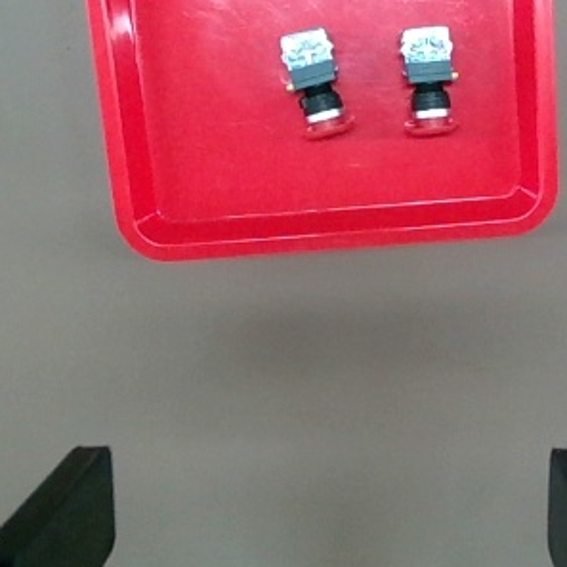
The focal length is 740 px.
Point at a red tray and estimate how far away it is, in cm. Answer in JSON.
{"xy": [222, 197], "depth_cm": 57.6}
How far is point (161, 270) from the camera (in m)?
0.58
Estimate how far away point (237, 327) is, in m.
0.59
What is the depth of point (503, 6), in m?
0.56
